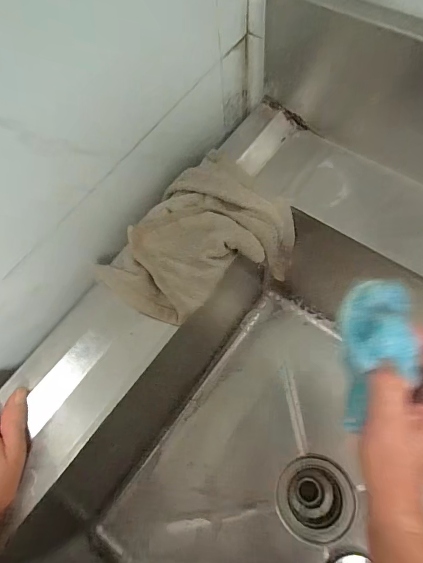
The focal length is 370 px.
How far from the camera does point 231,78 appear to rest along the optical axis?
0.48 m

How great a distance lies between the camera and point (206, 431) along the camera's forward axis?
2.019ft

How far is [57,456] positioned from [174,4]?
548mm

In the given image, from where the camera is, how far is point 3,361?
0.39m

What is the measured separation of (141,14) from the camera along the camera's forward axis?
1.514 feet

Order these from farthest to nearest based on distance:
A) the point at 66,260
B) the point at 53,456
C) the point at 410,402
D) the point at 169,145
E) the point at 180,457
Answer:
the point at 180,457
the point at 169,145
the point at 66,260
the point at 53,456
the point at 410,402

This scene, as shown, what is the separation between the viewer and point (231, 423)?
2.002ft

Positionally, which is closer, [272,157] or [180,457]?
[272,157]

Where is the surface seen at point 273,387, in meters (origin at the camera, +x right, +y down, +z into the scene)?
(0.108, 0.186, 0.643)

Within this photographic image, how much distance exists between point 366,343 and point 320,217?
189mm

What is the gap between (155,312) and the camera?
40.1cm

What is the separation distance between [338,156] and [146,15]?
301mm

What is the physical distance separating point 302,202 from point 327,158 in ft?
0.24

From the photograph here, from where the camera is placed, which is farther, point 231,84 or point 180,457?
point 180,457

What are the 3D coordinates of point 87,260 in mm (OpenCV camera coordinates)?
(-140, -24, 414)

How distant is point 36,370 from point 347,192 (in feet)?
1.29

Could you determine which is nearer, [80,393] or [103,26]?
[80,393]

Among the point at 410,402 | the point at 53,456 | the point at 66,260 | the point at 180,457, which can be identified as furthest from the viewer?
the point at 180,457

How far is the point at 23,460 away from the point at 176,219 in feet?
0.92

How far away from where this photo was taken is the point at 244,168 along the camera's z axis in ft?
1.46

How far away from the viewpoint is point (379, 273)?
41.4cm

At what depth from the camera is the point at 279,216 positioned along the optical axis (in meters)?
0.44

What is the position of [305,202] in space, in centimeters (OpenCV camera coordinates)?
(11.1, -9.3, 43.1)
